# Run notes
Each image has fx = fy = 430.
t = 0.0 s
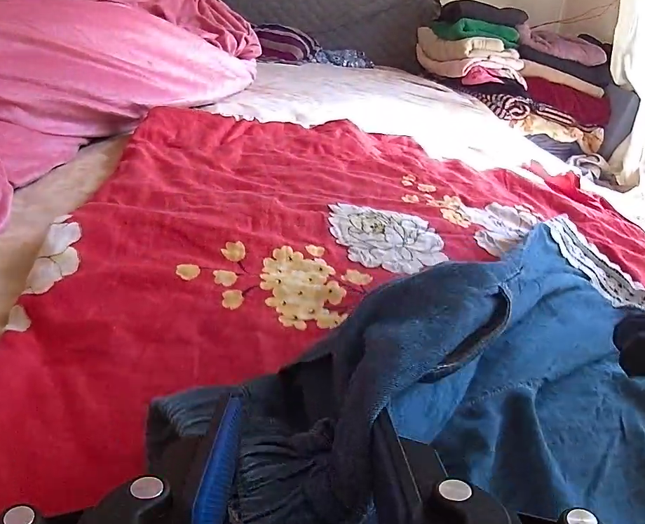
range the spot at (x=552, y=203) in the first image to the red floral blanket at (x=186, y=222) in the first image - 52.6 cm.
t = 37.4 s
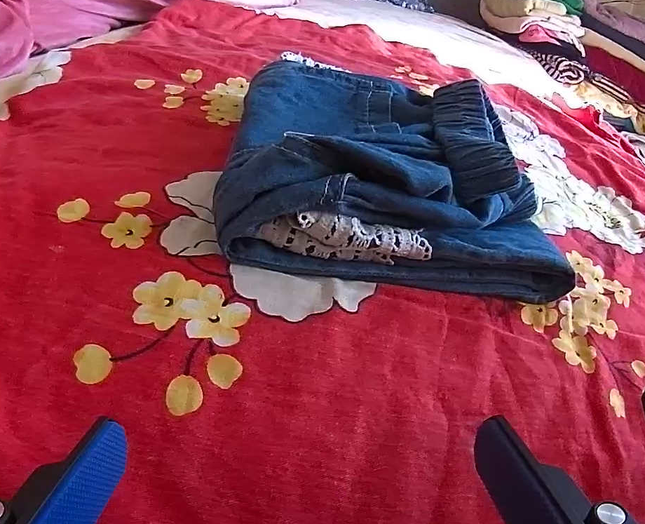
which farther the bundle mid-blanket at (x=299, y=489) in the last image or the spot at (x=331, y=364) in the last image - The spot at (x=331, y=364) in the last image.
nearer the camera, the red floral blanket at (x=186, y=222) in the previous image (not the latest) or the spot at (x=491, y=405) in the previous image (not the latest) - The spot at (x=491, y=405) in the previous image (not the latest).
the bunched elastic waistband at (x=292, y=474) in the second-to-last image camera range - 11.2 cm.
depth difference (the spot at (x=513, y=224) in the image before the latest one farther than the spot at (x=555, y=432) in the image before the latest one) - 27.6 cm.
